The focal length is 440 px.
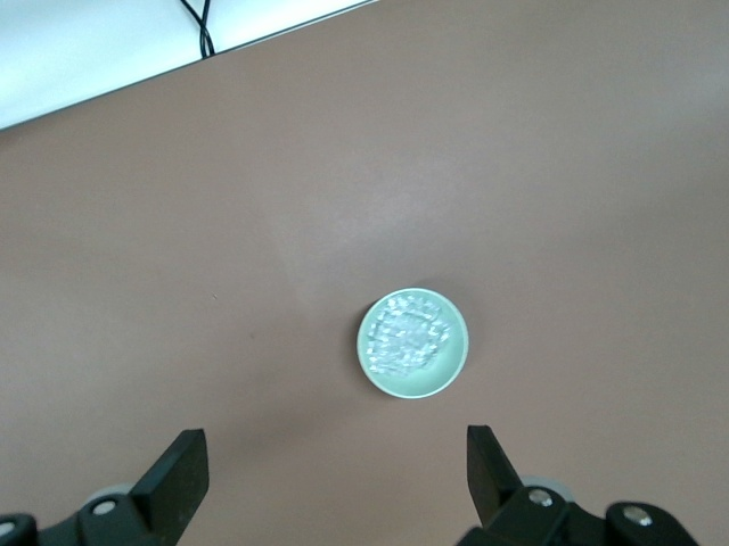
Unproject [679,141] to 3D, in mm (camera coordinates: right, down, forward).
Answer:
(441, -189, 617)

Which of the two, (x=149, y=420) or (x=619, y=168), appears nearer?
(x=149, y=420)

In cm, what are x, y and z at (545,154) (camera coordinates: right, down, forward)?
(24.3, -16.5, 60.0)

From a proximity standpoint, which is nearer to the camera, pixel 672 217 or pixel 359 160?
pixel 359 160

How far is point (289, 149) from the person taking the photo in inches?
22.50

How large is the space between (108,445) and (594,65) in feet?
2.694

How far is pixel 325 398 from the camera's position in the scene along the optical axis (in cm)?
57.8

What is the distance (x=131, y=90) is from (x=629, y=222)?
68.7 cm

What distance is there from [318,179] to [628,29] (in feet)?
1.579

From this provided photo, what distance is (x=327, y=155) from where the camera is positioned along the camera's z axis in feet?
1.889

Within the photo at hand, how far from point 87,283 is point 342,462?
0.400 metres

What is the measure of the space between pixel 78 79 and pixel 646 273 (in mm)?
788

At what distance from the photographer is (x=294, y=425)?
0.575 m

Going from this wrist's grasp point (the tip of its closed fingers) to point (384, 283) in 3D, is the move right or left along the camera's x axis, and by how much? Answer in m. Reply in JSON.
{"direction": "right", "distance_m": 0.034}

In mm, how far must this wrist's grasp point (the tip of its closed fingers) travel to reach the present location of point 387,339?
395

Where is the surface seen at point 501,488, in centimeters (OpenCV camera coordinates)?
(3.5, 5.5, 11.3)

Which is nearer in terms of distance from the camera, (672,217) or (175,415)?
(175,415)

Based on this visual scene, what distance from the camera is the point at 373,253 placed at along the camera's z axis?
0.582 meters

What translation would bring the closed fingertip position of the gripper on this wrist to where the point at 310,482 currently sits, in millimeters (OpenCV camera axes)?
(-64, 214, 413)

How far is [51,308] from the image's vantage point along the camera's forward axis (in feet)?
1.799

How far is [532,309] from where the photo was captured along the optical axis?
1.971 ft

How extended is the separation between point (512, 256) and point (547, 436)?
253 mm

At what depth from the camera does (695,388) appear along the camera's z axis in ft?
2.040

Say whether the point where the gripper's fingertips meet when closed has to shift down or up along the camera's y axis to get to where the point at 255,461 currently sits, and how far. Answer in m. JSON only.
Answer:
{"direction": "down", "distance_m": 0.183}

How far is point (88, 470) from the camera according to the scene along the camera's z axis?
1.816 ft
